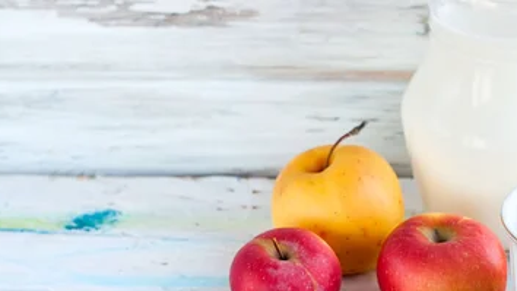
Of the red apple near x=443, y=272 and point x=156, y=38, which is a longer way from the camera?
point x=156, y=38

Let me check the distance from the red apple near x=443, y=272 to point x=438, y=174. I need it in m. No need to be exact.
0.10 m

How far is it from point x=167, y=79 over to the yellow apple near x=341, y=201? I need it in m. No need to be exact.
0.19 m

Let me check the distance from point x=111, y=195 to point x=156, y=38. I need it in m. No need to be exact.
0.11 m

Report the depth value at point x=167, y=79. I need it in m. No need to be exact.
1.03 m

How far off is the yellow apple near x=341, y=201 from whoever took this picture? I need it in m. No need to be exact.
0.91 m

